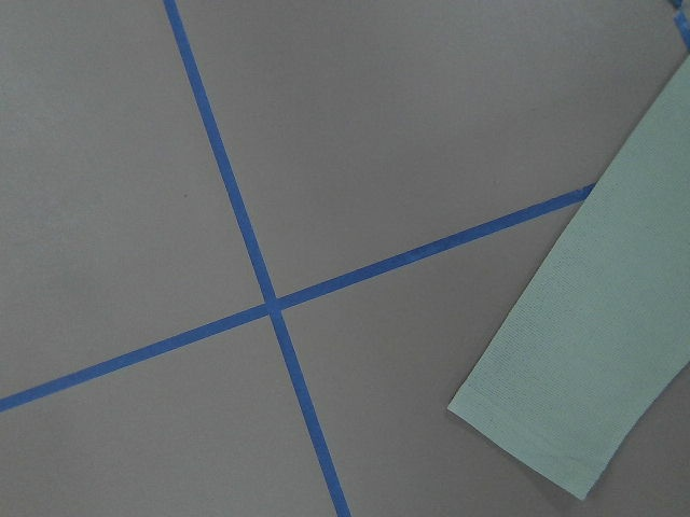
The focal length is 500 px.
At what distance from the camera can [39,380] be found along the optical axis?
0.41 metres

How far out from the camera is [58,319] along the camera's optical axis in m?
0.41

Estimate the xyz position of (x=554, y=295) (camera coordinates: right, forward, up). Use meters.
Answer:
(0.165, 0.395, -0.027)

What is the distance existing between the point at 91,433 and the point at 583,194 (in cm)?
44.1

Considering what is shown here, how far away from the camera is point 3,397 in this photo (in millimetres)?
411

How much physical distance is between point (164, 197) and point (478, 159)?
0.26 meters

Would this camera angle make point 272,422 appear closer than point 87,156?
Yes

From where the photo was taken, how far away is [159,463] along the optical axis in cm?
39.8

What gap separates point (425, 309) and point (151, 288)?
0.737ft

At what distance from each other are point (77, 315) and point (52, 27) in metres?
0.26

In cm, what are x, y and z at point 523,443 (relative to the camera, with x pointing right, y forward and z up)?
(13.6, 38.4, -13.9)

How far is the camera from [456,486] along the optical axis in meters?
0.39

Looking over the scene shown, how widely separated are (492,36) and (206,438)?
0.41 metres

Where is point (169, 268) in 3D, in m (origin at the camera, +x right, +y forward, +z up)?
(-0.145, 0.415, -0.006)

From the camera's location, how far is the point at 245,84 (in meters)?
0.43

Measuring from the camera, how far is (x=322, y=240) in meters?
0.41

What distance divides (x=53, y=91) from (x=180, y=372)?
10.64 inches

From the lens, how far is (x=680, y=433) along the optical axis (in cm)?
38.0

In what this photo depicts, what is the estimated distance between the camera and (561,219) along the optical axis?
1.320ft

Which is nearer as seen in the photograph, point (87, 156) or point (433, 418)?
point (433, 418)
